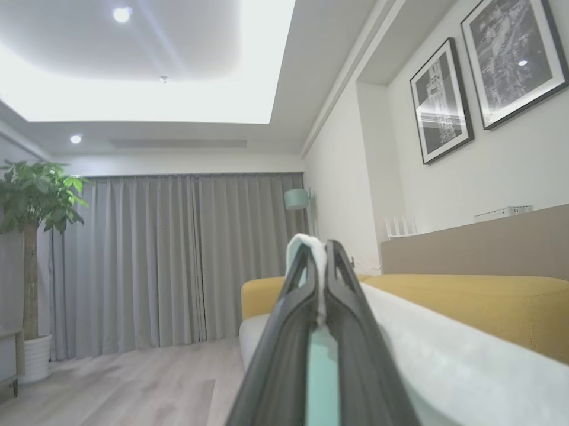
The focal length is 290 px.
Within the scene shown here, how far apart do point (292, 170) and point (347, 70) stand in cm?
189.3

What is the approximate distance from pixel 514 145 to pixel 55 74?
325.7 cm

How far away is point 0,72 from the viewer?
2415 mm

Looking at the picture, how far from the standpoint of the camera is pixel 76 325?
11.042 ft

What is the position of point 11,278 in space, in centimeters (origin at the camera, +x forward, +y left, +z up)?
(275.9, 245.9, -59.8)

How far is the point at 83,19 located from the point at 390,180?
2351 millimetres

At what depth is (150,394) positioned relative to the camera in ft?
6.631

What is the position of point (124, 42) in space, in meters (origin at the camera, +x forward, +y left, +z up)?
(2.226, 1.147, 1.236)

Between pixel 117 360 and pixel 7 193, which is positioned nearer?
pixel 7 193

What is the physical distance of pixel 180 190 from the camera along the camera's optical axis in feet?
12.592

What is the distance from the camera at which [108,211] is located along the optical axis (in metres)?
3.669

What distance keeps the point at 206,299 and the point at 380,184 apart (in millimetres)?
2570

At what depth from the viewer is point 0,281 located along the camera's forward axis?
8.832 ft

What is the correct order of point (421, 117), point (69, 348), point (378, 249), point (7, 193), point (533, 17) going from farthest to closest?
point (69, 348), point (7, 193), point (378, 249), point (421, 117), point (533, 17)

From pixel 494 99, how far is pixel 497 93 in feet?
0.095

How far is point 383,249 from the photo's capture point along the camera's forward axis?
76.38 inches

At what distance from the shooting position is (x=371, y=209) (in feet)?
6.853

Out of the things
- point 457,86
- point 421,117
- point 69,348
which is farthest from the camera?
point 69,348

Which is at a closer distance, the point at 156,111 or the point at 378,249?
the point at 378,249

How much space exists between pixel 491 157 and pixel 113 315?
154.50 inches

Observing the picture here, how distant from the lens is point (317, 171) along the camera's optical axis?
339.6 cm

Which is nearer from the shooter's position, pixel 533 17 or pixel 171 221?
pixel 533 17

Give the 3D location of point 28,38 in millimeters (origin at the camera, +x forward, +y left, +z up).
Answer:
(2125, 1761, 1206)
